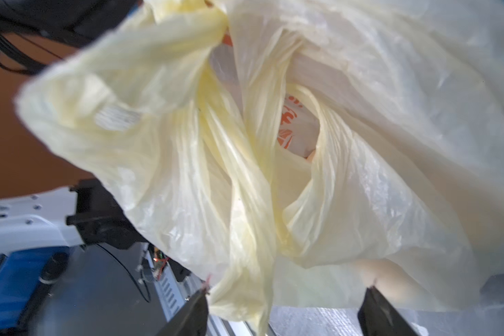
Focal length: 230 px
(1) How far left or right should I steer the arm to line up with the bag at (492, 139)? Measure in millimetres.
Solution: right: 75mm
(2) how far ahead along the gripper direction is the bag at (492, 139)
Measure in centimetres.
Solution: approx. 1.9cm
